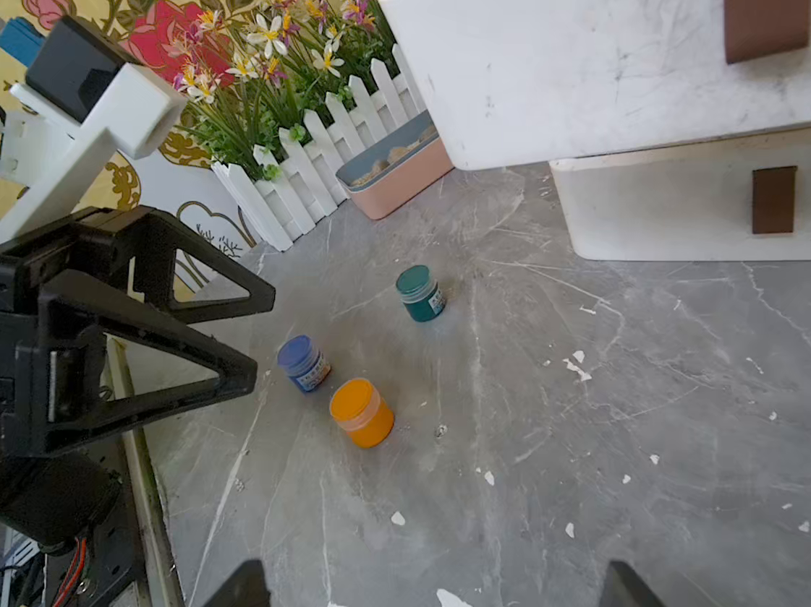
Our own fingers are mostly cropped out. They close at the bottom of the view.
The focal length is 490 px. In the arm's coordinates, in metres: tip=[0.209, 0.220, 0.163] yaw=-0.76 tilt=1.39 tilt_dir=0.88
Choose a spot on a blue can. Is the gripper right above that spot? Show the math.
Blue can: pixel (302, 360)
Spot straight below the gripper: below the picture
Error right in the picture ≈ -0.154 m
Error up in the picture ≈ 0.236 m
Picture right, in the arm's axes = (cos(yaw), sin(yaw)) = (cos(-0.76), sin(-0.76)) = (0.725, -0.689)
Picture up, in the arm's axes = (-sin(yaw), cos(yaw)) = (0.689, 0.725)
Move = error right * picture right + error up * picture up = -0.154 * (0.725, -0.689) + 0.236 * (0.689, 0.725) = (0.051, 0.277) m
Goal = tip + move = (0.209, 0.220) + (0.051, 0.277) = (0.260, 0.497) m
Distance to move = sqrt(0.051^2 + 0.277^2) = 0.282 m
Lined up (within 0.02 m)? 0.282 >= 0.02, so no
